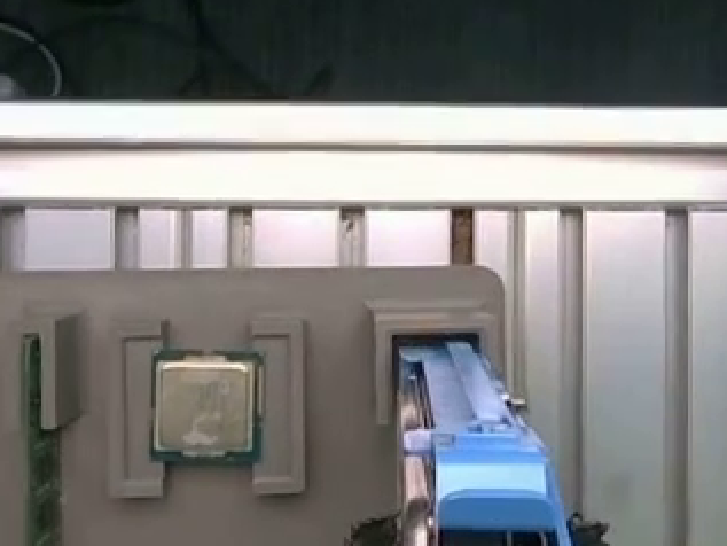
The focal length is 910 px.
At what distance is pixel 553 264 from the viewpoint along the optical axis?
326mm

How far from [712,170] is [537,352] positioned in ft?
0.306

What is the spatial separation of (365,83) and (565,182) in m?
0.830

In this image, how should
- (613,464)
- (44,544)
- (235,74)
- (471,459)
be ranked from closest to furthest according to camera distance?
(471,459)
(44,544)
(613,464)
(235,74)

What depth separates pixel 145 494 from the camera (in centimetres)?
31.2

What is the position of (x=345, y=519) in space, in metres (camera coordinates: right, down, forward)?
(-0.006, 0.085, 0.322)

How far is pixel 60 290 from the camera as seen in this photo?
1.045 ft

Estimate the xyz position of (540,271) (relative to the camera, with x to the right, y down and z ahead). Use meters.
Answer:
(0.064, 0.000, 0.326)

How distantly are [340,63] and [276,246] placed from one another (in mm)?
840

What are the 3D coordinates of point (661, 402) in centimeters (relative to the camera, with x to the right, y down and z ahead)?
(11.0, 4.8, 32.9)

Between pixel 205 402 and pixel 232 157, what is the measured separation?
0.086 metres

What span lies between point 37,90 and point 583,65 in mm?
681

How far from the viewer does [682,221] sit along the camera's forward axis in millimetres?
327

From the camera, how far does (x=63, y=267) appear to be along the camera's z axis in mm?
325

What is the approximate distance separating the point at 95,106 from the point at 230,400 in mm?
113

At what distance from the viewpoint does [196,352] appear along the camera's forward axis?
12.26 inches

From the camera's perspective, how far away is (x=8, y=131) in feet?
1.061

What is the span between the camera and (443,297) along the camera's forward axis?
317 mm

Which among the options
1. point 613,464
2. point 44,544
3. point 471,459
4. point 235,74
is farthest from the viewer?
point 235,74

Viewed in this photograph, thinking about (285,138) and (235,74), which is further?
(235,74)

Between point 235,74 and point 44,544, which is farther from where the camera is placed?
point 235,74

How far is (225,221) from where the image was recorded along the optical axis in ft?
1.070

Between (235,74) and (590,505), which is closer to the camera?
(590,505)
